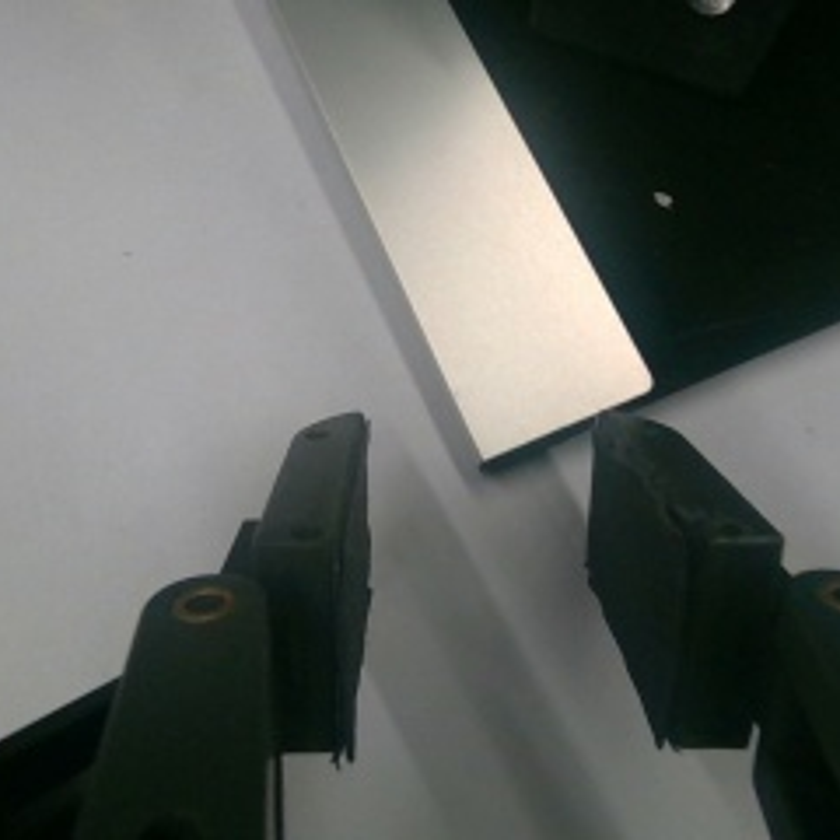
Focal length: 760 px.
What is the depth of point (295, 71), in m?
0.139
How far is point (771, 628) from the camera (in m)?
0.064
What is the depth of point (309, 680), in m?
0.067
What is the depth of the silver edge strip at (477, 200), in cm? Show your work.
True span ≈ 3.1 cm
Endpoints: (381, 245), (540, 172)
Span in pixels = √((540 − 381)² + (245 − 172)²) = 175 px
Distance from the camera = focal length × true span ÷ span in pixels = 760 × 3.1 ÷ 175 = 13.5 cm
